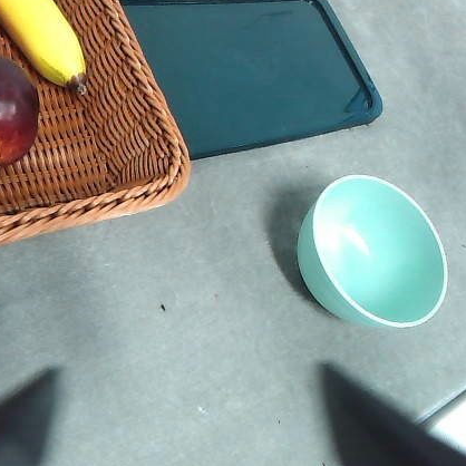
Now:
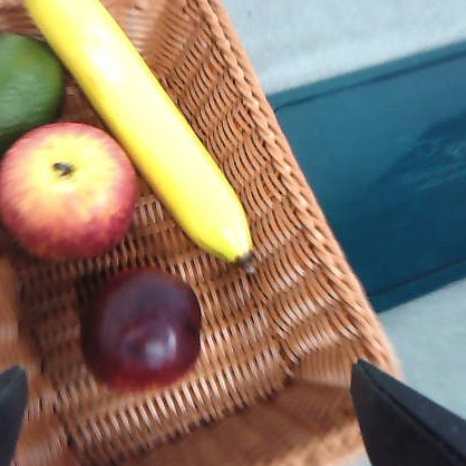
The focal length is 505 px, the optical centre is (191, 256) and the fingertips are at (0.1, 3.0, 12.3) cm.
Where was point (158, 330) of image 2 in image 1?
[0, 90]
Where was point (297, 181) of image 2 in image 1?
[123, 24]
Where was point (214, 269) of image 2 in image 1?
[54, 102]
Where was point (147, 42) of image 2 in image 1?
out of view
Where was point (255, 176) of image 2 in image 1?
[92, 25]
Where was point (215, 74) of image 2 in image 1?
out of view
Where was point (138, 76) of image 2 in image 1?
out of view
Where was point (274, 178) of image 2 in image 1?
[107, 23]
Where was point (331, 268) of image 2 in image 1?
[146, 85]
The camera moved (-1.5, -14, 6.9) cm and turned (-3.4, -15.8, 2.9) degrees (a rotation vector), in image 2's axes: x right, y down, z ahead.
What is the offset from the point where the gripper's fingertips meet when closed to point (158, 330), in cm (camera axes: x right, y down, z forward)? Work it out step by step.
Match in image 1: (0, 90)
Lens distortion: small
Without the rotation = (0, 90) rotated by (3.4, 15.8, -2.9) degrees = (137, 74)
Disparity in y = 74 - 330 = -256 px
Pixels from centre = 74 - 256 = -182 px
Depth = (focal length × move down - pixels from centre × move ahead) / disparity = (505 × (-14) - (-182) × 6.9) / (-256) = (-7070 - (-1255.8)) / (-256) = -5814.2 / (-256) = 22.7 cm
Right of the camera = (x - centre x) × depth / focal length = (158 - 191) × 22.7 / 505 = -1.5 cm
Down from the camera = (y - centre y) × depth / focal length = (330 - 256) × 22.7 / 505 = 3.3 cm
From the fingertips = (right, down, depth) - fingertips = (-1.5, 3.3, 22.7) - (0.1, 3.0, 12.3) = (-1.6, 0.3, 10.4) cm
Between the fingers? no
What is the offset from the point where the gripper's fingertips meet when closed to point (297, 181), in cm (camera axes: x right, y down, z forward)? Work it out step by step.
Match in image 1: (123, 24)
Lens distortion: small
Without the rotation = (123, 24) rotated by (3.4, 15.8, -2.9) degrees = (250, -13)
Disparity in y = -13 - 181 = -194 px
Pixels from centre = -13 - 256 = -269 px
Depth = (focal length × move down - pixels from centre × move ahead) / disparity = (505 × (-14) - (-269) × 6.9) / (-194) = (-7070 - (-1856.1)) / (-194) = -5213.9 / (-194) = 26.9 cm
Right of the camera = (x - centre x) × depth / focal length = (297 - 191) × 26.9 / 505 = 5.6 cm
Down from the camera = (y - centre y) × depth / focal length = (181 - 256) × 26.9 / 505 = -4.0 cm
From the fingertips = (right, down, depth) - fingertips = (5.6, -4.0, 26.9) - (0.1, 3.0, 12.3) = (5.5, -7.0, 14.6) cm
Between the fingers? no
